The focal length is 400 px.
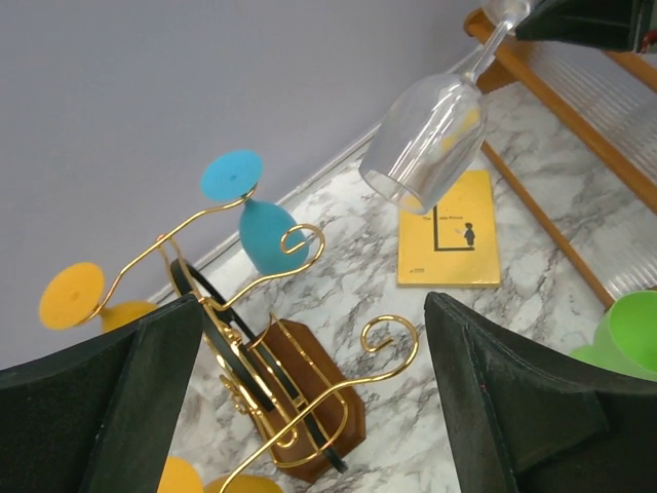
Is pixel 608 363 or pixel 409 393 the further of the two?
pixel 409 393

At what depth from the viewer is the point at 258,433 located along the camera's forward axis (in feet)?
1.83

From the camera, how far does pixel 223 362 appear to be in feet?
1.03

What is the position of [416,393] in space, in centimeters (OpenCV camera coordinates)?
(11.3, 19.1, 54.0)

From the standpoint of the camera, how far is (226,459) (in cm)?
54.8

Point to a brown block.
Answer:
(313,394)

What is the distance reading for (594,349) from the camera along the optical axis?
0.42 meters

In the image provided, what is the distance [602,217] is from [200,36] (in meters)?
0.63

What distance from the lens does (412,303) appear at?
0.61m

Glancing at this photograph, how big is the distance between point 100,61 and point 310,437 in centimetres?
49.2

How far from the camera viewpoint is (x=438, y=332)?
13.2cm

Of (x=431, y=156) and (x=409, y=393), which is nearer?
(x=431, y=156)

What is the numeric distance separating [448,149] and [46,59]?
432 mm

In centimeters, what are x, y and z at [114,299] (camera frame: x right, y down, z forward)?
(-36.5, 8.0, 67.0)

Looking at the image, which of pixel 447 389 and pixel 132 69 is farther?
pixel 132 69

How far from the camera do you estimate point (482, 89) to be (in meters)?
0.78

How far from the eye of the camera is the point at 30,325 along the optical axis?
598 mm

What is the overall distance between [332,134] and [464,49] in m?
0.36
